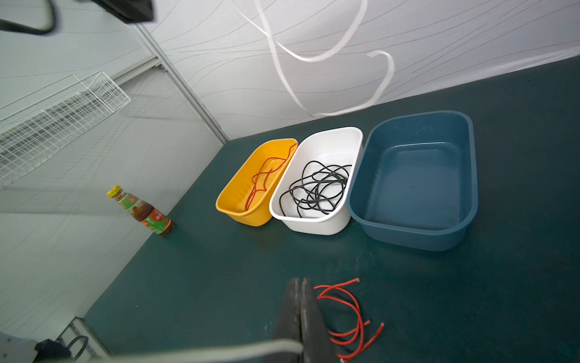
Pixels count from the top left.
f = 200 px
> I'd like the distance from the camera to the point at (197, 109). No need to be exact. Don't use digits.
ninety centimetres
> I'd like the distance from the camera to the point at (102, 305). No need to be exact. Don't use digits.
fifty-five centimetres
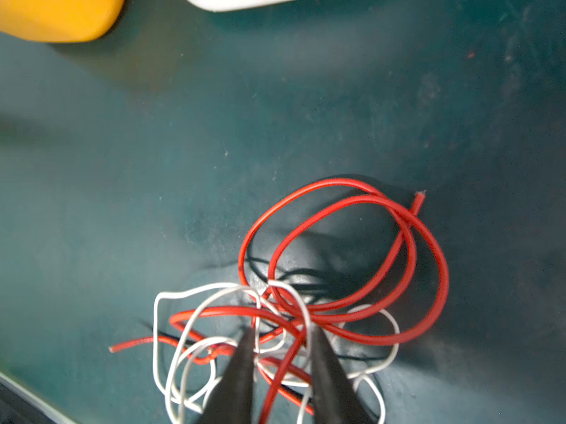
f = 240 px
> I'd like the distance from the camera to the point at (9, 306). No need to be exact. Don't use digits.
twenty-six centimetres
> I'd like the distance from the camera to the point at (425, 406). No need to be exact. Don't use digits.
eleven centimetres
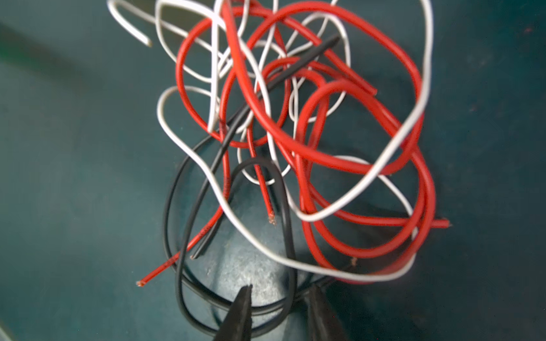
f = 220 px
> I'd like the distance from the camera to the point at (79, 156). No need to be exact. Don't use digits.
twenty centimetres
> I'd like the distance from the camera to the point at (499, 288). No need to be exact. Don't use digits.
eight centimetres
